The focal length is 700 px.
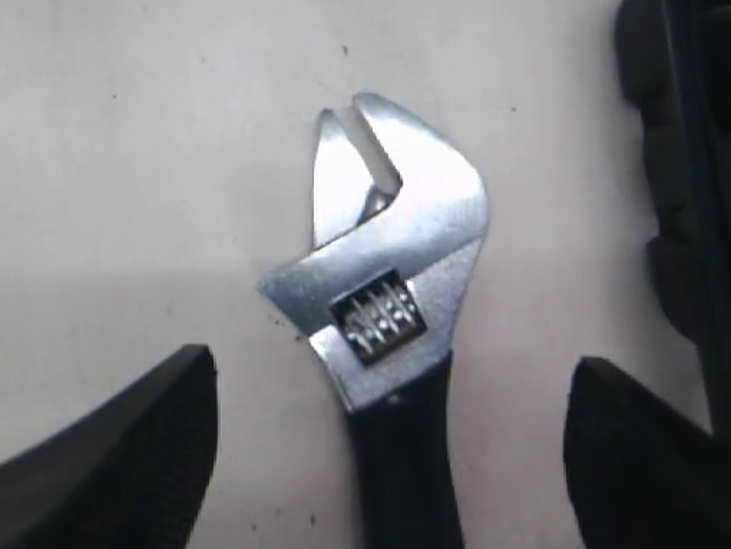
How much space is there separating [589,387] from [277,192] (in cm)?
7.9

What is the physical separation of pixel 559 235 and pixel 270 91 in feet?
0.237

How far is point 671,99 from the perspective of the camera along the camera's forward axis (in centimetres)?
14.5

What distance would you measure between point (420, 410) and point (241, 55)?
8.6 cm

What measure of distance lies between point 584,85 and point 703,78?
0.025 metres

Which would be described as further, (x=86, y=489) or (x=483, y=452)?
(x=483, y=452)

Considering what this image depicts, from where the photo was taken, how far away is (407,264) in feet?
0.509

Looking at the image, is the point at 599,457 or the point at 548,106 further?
the point at 548,106

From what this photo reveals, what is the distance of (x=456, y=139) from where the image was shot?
0.156m

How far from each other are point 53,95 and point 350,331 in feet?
0.259

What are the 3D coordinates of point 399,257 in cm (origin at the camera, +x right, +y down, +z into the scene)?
(0.7, -0.4, 15.5)

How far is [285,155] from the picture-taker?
15.2 centimetres

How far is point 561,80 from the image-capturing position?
0.517ft

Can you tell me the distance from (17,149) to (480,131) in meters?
0.098

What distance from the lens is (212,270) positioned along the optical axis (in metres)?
0.152

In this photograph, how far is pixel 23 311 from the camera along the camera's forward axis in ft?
0.485

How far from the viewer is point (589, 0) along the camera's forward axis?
158 mm

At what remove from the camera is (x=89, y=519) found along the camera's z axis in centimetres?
6.9

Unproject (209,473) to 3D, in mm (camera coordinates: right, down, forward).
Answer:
(-17, 21, 78)

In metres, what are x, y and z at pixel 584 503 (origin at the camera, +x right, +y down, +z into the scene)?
(0.025, 0.026, 0.082)

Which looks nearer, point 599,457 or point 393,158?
point 599,457
